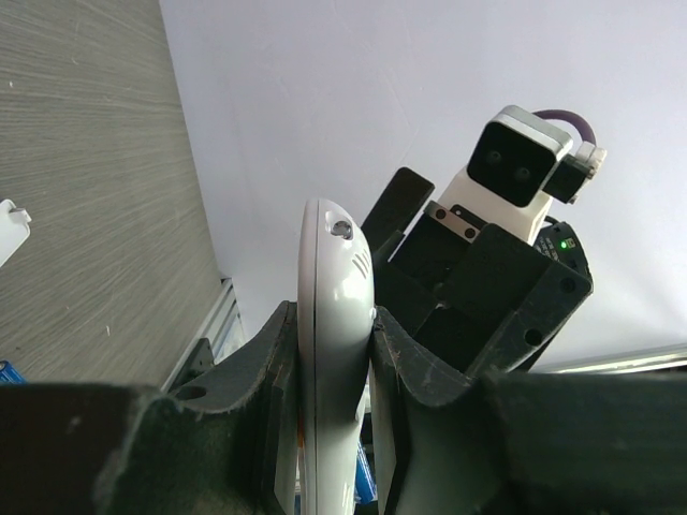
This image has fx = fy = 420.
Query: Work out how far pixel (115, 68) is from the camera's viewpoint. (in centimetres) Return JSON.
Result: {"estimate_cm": 43.3}
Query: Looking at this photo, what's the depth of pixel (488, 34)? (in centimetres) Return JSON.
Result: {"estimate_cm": 66.4}
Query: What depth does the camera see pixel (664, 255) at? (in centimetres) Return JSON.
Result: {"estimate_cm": 79.7}
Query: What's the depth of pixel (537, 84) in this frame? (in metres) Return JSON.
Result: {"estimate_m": 0.690}
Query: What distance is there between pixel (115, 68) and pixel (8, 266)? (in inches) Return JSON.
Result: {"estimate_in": 10.7}
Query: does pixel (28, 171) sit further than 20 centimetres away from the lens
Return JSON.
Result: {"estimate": true}
